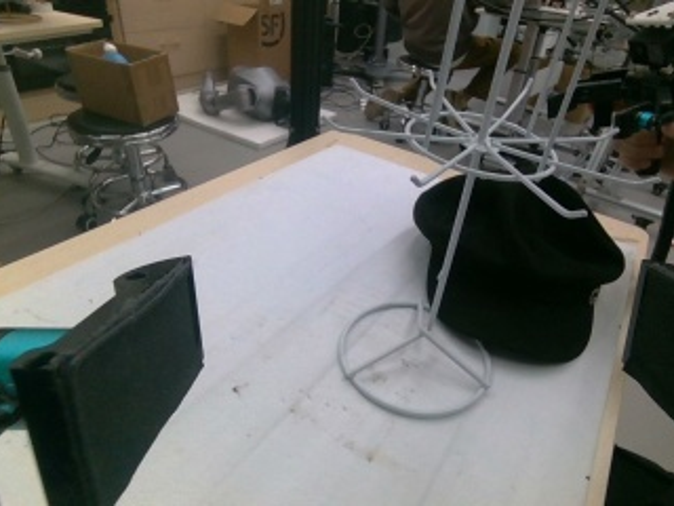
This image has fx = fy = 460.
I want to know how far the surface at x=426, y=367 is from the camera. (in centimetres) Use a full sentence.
The range from the camera to the surface at x=426, y=367 is 39.9 centimetres.
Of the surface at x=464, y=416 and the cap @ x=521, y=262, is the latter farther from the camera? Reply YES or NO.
YES
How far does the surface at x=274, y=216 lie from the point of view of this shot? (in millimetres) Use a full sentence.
Along the camera's viewing axis, the surface at x=274, y=216 is 600 millimetres out.
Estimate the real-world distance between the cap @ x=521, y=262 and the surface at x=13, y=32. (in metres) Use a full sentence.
The surface at x=13, y=32 lies at a distance from the cap @ x=521, y=262 of about 1.583 metres.
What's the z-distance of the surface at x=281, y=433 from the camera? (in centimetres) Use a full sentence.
From the lens, the surface at x=281, y=433 is about 34.0 centimetres away.
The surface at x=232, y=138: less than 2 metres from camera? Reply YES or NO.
NO
